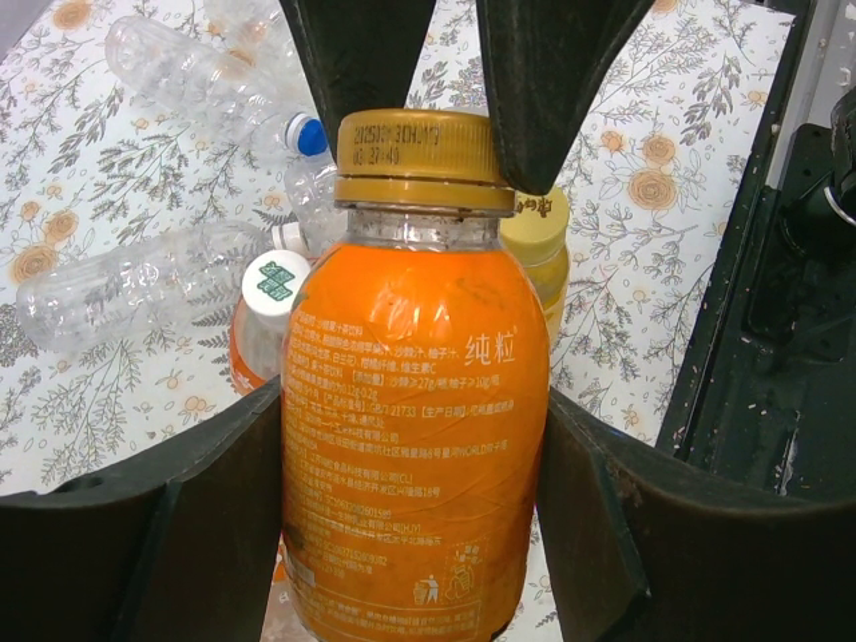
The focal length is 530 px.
Operator: Suppose a person claims the white cap at (274, 277) is closer to the lens than the yellow cap at (403, 157). Is that person wrong or right?
Robot: Wrong
Operator: Seen from behind a backlit sign showing this photo, does the white cap at (274, 277) appear to the right or left of the yellow cap at (403, 157)?
Robot: Right
Operator: When rendering a z-buffer whose values increase with distance from the camera, which has the larger value, the orange-labelled drink bottle at (415, 381) or the white cap at (274, 277)?
Robot: The white cap
Operator: As a diptych made by cutting this image in two, which panel omits the white cap at (274, 277), left or right?
Robot: Right
Operator: Using the usual image convention with the origin at the top-left corner, which has a smaller row index: the orange-labelled drink bottle at (415, 381) or the yellow cap at (403, 157)?
Robot: The yellow cap
